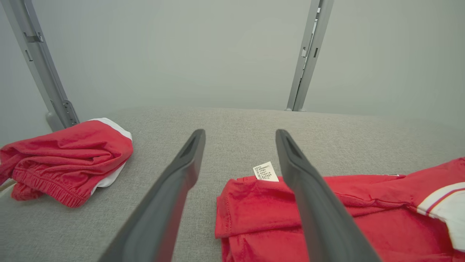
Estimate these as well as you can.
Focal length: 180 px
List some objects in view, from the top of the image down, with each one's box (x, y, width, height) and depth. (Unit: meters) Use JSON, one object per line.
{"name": "red folded garment", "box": [0, 118, 133, 89], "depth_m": 0.210}
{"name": "red folded garment", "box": [215, 158, 250, 104], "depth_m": 0.220}

